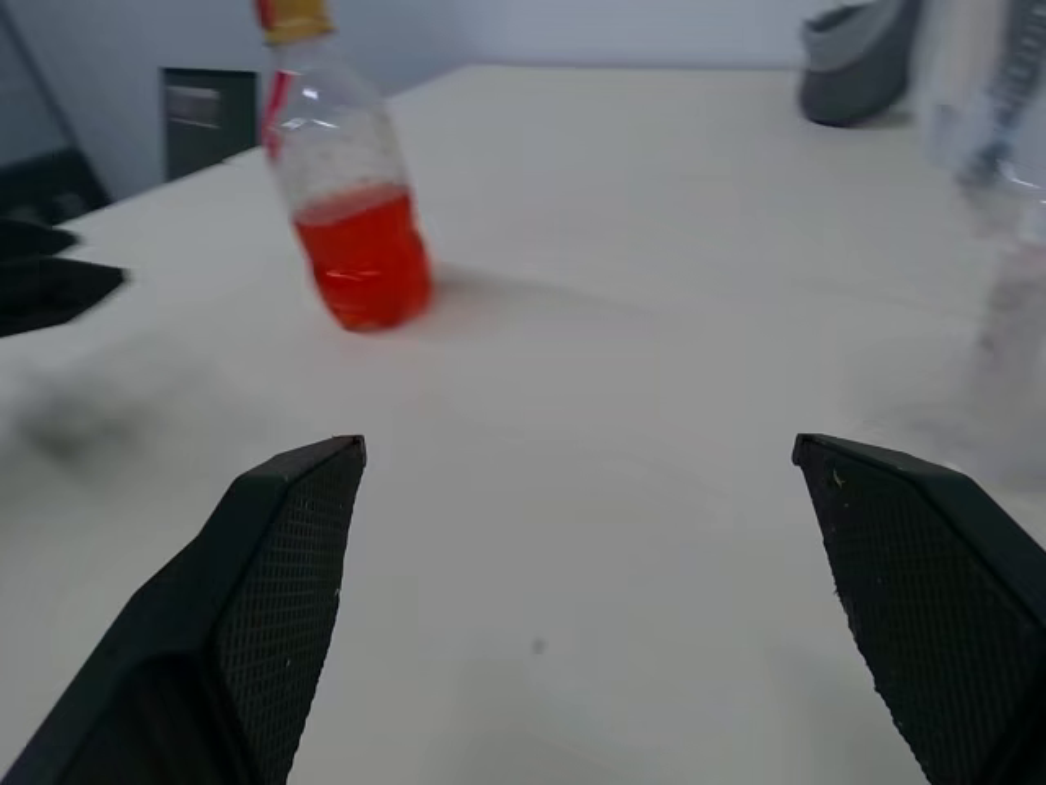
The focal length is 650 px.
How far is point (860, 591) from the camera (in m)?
0.084
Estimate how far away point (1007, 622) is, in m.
0.060
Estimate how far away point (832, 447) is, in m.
0.093
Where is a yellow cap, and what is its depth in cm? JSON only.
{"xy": [299, 25], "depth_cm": 25.4}
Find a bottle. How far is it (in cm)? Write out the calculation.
Position in the image: (329, 134)
Edge pixels: (276, 179), (397, 139)
Span in pixels = √((397 − 276)² + (179 − 139)²) = 127 px
Real span ≈ 6.1 cm
Distance from the camera = focal length × real span / span in pixels = 650 × 6.1 / 127 = 31.2 cm
